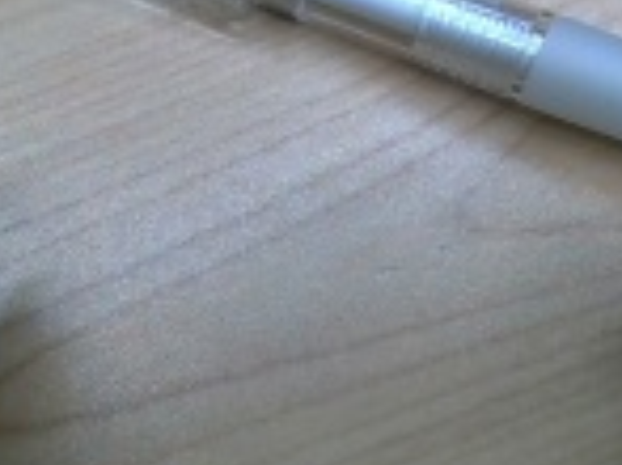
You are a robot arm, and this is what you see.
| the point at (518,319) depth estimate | 110 millimetres. |
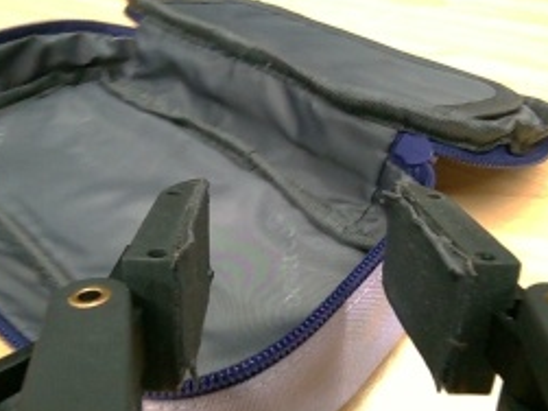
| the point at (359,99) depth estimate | 177 millimetres. |
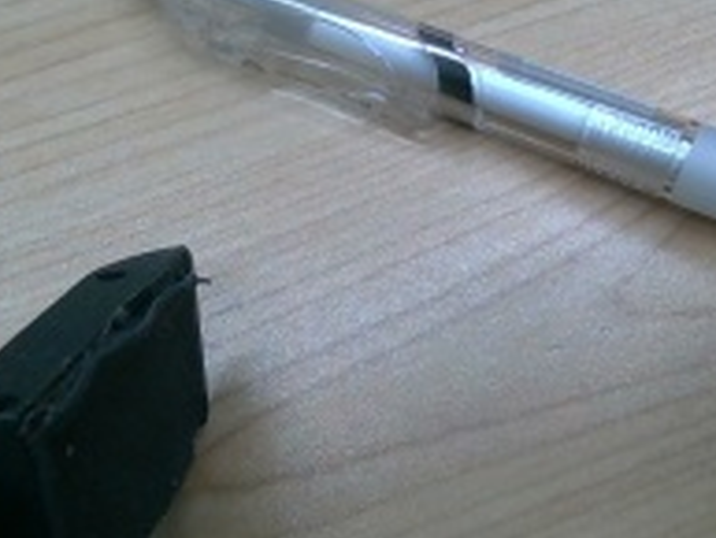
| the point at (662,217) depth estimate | 115 millimetres. |
